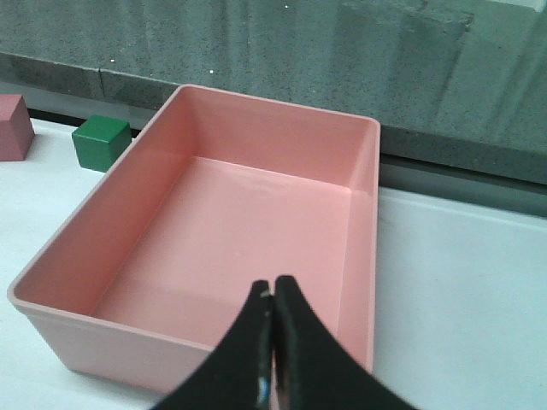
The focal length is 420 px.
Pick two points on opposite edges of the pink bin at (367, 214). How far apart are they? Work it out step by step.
Real span ≈ 24.5 cm
Opposite edges: (55, 235), (375, 244)
Span in the image = sqrt((375 - 55)^2 + (244 - 235)^2) = 320 px
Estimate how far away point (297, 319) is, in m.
0.089
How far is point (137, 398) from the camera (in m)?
0.316
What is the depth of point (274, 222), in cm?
46.9
